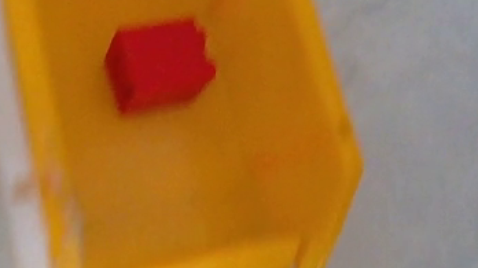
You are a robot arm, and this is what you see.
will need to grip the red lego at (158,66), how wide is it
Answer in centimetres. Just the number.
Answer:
4.6
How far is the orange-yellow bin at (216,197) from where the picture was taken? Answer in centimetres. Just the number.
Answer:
26.8
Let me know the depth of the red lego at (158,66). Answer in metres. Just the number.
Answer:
0.239
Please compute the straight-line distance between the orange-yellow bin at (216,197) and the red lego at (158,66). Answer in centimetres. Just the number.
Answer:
7.1
